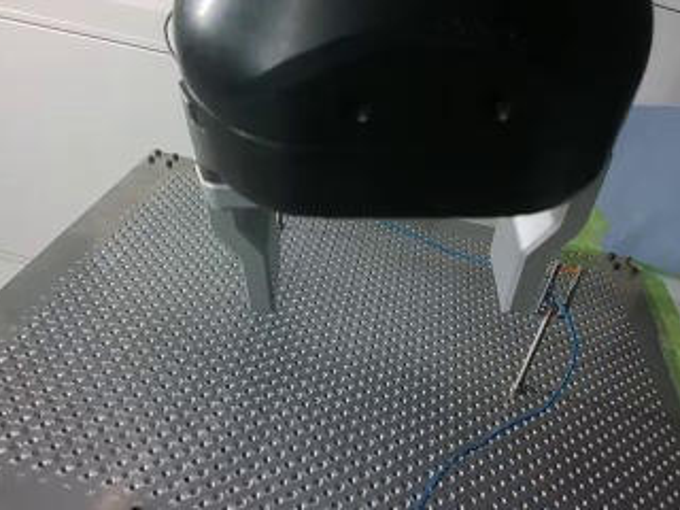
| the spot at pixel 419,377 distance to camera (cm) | 72 |
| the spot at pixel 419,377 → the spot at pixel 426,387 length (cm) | 2 |
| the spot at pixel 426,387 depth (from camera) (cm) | 71 |
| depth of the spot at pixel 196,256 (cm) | 85 |
